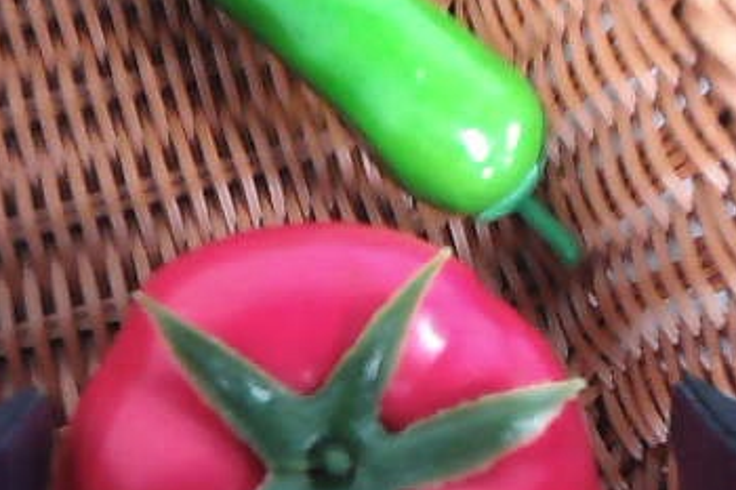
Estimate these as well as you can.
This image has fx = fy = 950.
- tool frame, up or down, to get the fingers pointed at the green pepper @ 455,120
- Up
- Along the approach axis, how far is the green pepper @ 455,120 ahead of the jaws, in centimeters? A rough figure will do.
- 6 cm
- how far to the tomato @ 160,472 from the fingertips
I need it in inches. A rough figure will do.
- 1 in
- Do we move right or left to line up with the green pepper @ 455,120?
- Right
